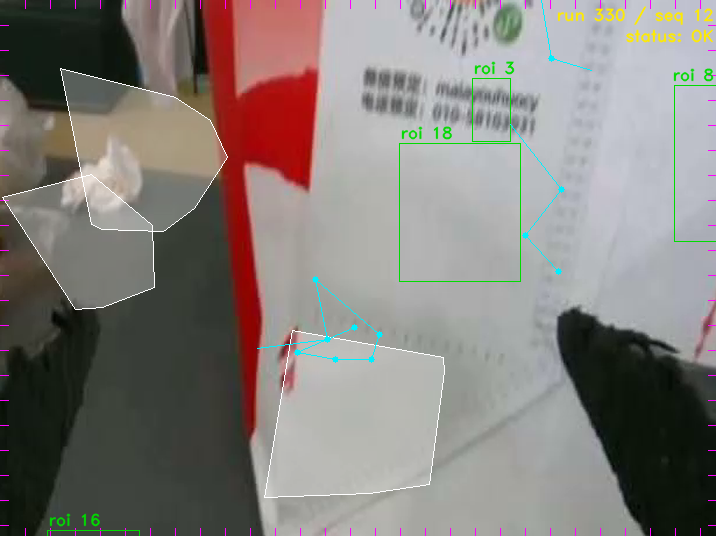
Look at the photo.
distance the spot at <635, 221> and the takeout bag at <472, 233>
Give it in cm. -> 5.2 cm
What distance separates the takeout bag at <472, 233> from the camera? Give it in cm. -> 20.7 cm
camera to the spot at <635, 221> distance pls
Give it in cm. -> 20.3 cm
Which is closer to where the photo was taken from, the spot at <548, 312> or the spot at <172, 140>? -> The spot at <548, 312>
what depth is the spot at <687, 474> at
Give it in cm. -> 9.8 cm
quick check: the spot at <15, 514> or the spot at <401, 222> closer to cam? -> The spot at <15, 514>
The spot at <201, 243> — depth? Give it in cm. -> 48.7 cm
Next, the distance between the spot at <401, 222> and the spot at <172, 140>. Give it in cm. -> 51.7 cm
